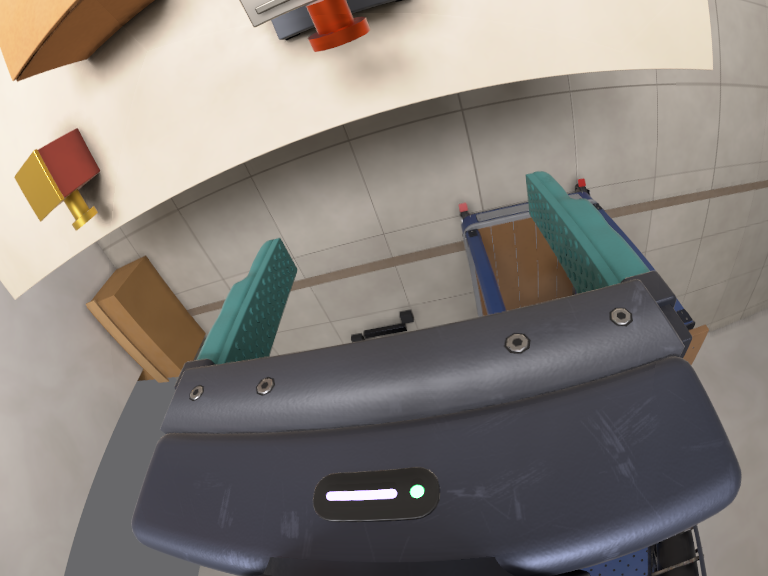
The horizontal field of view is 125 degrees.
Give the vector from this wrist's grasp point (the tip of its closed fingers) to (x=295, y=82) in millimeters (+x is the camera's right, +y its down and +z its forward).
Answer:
(-116, -221, 216)

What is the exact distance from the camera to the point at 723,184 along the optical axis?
112.5 centimetres

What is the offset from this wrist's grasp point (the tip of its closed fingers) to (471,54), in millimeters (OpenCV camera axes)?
(94, -245, 189)

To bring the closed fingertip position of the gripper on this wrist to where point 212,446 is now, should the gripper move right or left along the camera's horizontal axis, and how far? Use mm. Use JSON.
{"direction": "left", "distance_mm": 42}

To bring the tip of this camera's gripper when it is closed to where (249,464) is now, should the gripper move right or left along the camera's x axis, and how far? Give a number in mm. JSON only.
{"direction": "left", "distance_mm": 32}

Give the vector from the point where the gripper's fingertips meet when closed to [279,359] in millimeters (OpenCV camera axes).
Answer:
(-31, 44, -76)

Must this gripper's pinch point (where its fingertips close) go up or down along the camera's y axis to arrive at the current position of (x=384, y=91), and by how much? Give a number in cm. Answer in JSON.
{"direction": "up", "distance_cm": 20.7}

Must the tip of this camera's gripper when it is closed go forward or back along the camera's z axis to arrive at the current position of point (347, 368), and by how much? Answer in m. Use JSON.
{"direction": "back", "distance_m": 0.084}

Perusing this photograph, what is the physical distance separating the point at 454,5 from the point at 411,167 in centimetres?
95.7

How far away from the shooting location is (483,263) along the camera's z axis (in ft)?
3.502

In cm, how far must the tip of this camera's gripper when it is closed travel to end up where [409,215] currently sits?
126.3

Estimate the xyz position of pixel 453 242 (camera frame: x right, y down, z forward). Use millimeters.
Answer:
(294, -193, 1456)

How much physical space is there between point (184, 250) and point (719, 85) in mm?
2624

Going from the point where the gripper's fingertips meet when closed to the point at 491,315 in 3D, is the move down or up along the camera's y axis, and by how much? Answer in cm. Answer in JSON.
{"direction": "down", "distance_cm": 3.3}

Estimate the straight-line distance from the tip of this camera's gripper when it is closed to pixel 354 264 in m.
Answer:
1.405

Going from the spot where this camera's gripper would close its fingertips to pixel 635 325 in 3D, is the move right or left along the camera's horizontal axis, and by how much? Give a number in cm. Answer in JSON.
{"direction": "right", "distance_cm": 3.7}

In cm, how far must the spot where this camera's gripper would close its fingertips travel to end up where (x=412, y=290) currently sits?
148.9

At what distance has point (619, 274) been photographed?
76 millimetres

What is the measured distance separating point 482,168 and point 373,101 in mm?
963

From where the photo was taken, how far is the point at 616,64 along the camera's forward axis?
31.8cm
